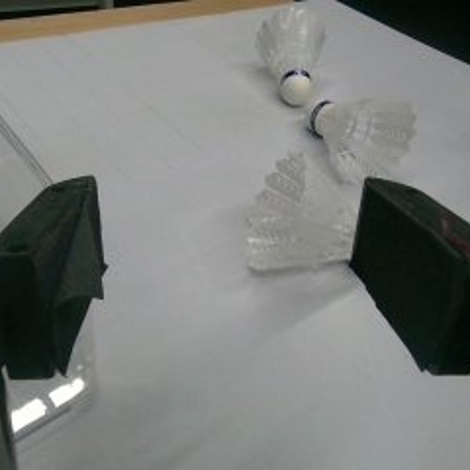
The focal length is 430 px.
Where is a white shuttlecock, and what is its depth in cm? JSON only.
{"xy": [292, 34], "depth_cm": 36.4}
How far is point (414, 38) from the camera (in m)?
0.59
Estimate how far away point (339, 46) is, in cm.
49.6
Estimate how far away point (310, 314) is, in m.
0.21
